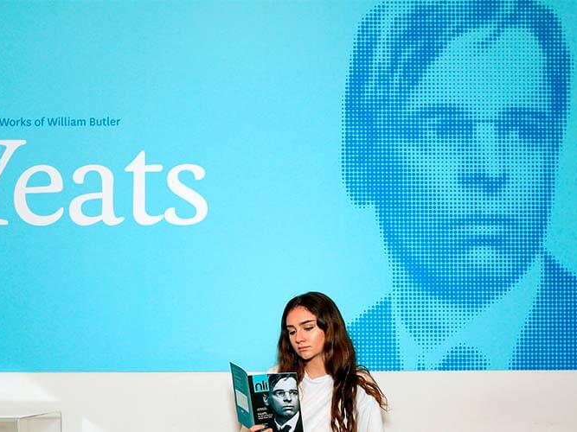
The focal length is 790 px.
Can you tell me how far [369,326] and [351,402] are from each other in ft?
1.79

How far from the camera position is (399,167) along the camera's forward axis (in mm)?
4045

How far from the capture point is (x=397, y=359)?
4.01 m

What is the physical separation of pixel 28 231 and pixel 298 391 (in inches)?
64.6

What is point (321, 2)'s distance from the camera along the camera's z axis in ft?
13.3

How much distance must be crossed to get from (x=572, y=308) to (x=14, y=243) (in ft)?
9.38

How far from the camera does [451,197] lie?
4.05 m

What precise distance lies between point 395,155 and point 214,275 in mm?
1106

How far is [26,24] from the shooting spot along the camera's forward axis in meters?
3.99

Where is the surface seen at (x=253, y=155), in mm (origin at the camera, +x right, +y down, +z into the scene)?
(-181, -312, 4016)

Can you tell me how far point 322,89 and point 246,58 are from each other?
418 mm

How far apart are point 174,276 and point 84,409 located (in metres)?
0.82

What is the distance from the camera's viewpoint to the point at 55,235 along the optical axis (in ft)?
13.1

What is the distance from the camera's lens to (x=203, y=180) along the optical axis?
4011 millimetres

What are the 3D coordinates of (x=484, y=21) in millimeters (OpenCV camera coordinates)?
(1007, -1005, 4091)

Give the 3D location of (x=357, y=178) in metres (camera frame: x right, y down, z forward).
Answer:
(0.35, -0.19, 4.03)

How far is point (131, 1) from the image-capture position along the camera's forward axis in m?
4.02

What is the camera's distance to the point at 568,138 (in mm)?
4058
